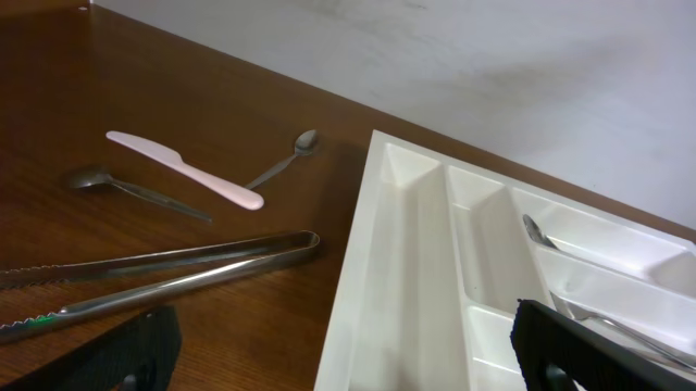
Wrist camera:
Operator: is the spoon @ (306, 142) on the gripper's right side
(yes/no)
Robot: No
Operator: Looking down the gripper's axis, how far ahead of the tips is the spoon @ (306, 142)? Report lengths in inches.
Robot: About 14.5 in
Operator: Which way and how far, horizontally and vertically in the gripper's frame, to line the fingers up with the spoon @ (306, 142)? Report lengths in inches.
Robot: Left 2.2 in, down 2.6 in
